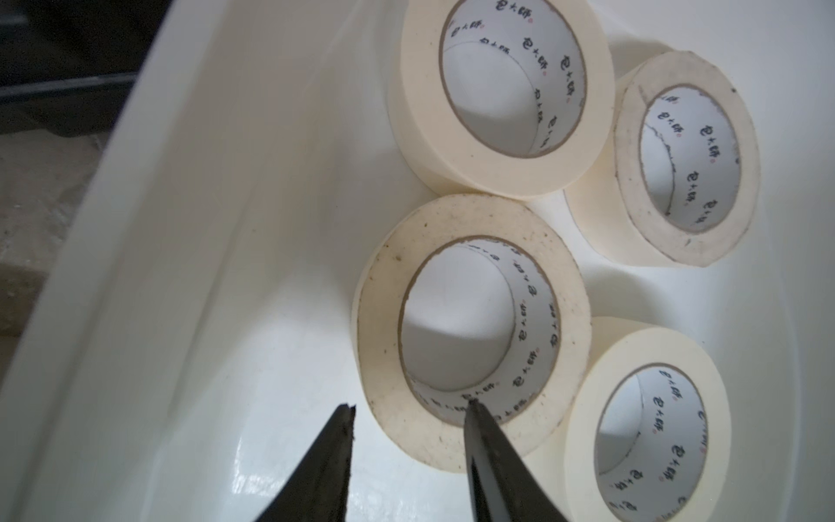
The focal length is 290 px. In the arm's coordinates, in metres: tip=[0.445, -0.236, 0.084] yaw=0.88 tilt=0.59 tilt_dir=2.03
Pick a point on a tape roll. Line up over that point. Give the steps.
Tape roll: at (674, 229)
Spot straight below the gripper: (397, 390)
Offset right in the image ≈ 0.156 m
Offset up in the image ≈ 0.068 m
Image right, in the arm's axes = (cos(yaw), sin(yaw)) = (cos(0.88), sin(0.88)) = (0.637, 0.771)
Image up, in the arm's axes = (-sin(yaw), cos(yaw)) = (-0.771, 0.637)
Move = offset right × image right + offset up × image up = 0.156 × (0.637, 0.771) + 0.068 × (-0.771, 0.637) = (0.047, 0.164) m
New position = tip + move = (0.445, -0.236) + (0.047, 0.164) = (0.492, -0.072) m
Distance to move = √(0.047² + 0.164²) = 0.171 m
Already lined up (within 0.02 m)? 0.171 ≥ 0.02, so no
